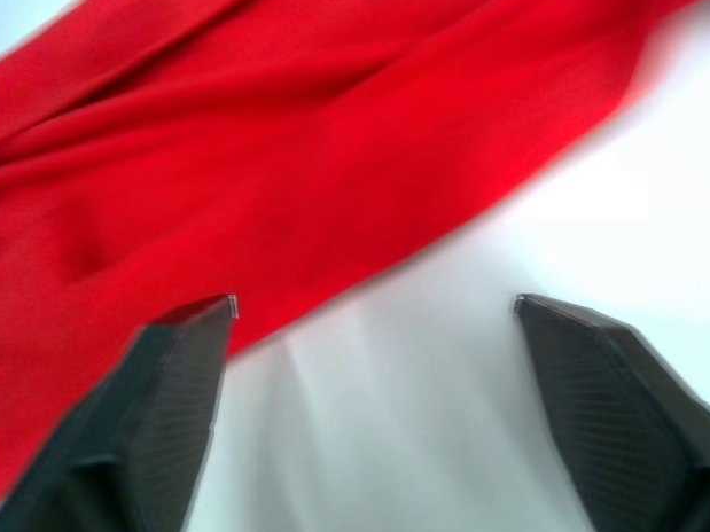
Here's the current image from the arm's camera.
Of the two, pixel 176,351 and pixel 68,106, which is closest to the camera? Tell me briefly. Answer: Between pixel 176,351 and pixel 68,106, the one that comes first in depth is pixel 176,351.
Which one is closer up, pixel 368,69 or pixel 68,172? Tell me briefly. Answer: Checking pixel 368,69 against pixel 68,172, the one with less depth is pixel 368,69.
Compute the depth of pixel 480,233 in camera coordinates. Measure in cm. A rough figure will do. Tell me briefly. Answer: From where the picture was taken, pixel 480,233 is about 11 centimeters away.
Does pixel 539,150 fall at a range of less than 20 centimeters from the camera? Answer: Yes
